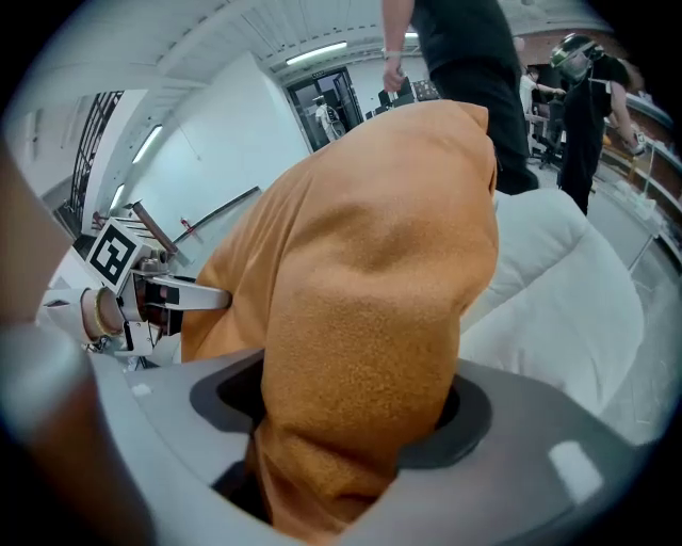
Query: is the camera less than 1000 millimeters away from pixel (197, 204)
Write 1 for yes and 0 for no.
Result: 0
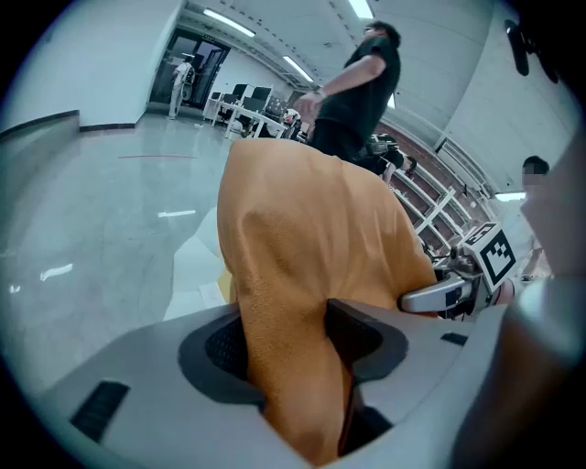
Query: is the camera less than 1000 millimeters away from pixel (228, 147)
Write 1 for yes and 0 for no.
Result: 0
